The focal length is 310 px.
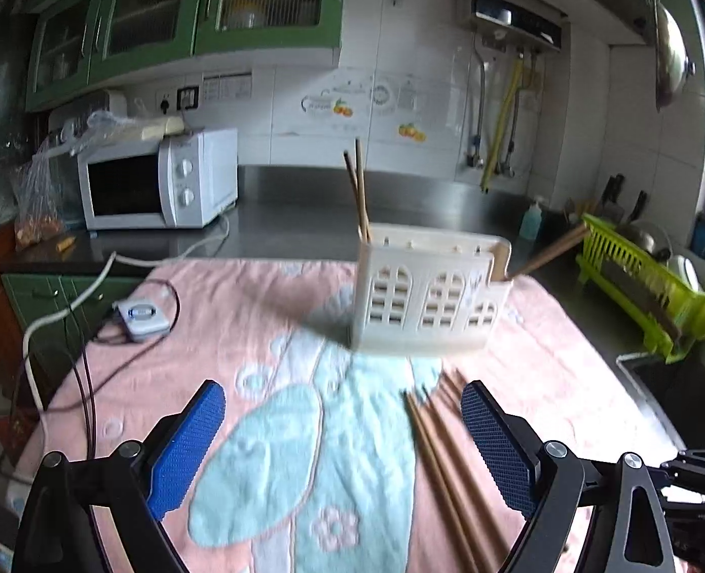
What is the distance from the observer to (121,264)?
0.55 m

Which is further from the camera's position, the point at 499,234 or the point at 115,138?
the point at 499,234

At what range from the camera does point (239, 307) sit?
1.422ft

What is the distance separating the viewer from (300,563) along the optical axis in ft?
0.52

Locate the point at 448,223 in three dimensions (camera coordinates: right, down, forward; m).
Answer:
(0.318, -0.210, 0.992)

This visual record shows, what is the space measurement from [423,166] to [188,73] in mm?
901

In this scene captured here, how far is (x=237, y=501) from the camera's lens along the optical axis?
197 millimetres

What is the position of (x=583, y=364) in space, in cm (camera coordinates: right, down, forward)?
(36.3, 11.8, 37.9)

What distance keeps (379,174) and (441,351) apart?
0.80 m

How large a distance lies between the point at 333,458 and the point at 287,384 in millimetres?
102

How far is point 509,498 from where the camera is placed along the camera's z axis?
0.212 feet

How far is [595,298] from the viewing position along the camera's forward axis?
2.065 ft

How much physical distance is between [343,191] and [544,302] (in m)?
0.74

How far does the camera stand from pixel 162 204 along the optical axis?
0.66 meters

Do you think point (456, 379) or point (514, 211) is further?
point (514, 211)

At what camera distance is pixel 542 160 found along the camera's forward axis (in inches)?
37.53

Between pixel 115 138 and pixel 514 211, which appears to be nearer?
pixel 115 138

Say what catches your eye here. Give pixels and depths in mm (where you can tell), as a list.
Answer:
- green dish rack [644,293]
- cream utensil holder [424,298]: 341 mm
- white microwave [157,182]: 635 mm
